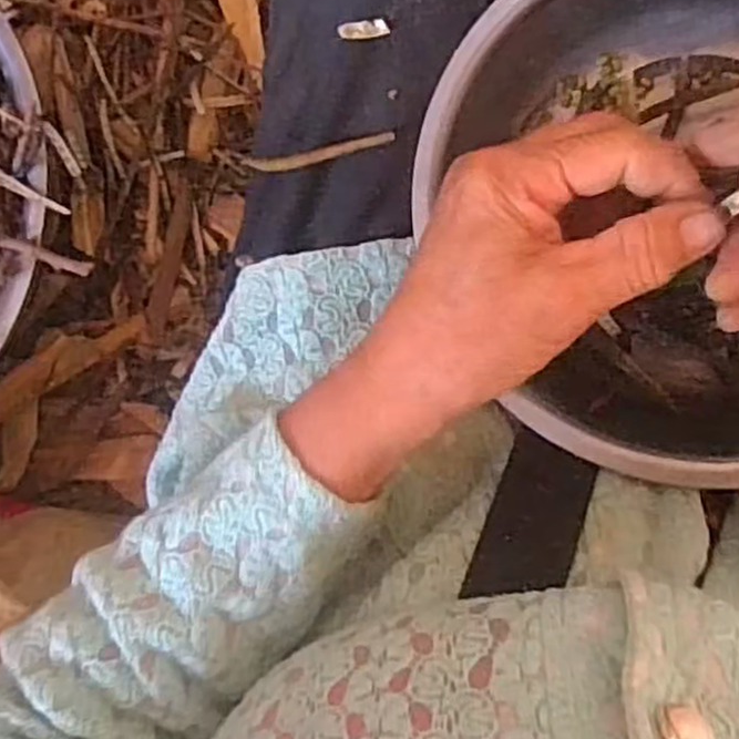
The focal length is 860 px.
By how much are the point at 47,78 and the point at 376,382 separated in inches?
21.16

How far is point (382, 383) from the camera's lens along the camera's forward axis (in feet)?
0.890

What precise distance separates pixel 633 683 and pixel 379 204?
0.612 ft

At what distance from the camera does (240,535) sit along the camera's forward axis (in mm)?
290

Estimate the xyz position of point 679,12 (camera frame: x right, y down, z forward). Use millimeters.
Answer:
(125, -144, 326)

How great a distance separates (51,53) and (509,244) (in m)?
0.568

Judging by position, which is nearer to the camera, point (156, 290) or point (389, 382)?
point (389, 382)

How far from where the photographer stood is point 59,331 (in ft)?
2.308

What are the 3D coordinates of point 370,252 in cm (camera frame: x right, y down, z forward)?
(0.1, -4.8, 33.8)

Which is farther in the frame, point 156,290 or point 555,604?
point 156,290

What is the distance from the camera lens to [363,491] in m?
0.292

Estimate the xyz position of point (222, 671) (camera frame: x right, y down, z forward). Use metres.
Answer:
(-0.049, 0.098, 0.302)

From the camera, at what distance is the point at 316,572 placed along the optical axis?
11.97 inches

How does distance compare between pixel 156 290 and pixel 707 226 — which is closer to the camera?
pixel 707 226

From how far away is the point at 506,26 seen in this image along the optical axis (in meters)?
0.307

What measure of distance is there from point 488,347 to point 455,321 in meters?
0.012

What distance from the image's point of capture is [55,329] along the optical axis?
70.5 centimetres

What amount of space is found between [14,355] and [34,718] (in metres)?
0.463

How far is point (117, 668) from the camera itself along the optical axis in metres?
0.301

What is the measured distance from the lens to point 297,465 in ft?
0.928
